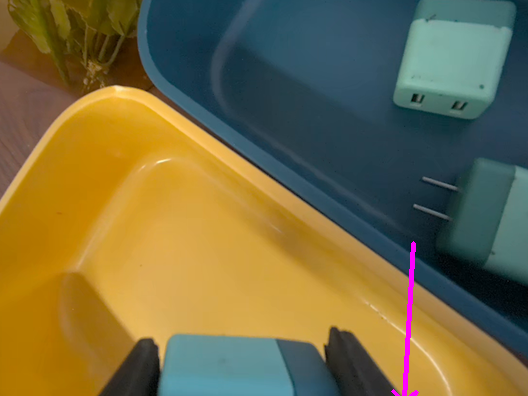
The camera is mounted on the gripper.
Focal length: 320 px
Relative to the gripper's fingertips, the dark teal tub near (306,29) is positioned 5 cm to the right, 7 cm up and 17 cm forward.
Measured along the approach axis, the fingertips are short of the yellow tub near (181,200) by 12 cm.
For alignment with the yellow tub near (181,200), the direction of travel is left.
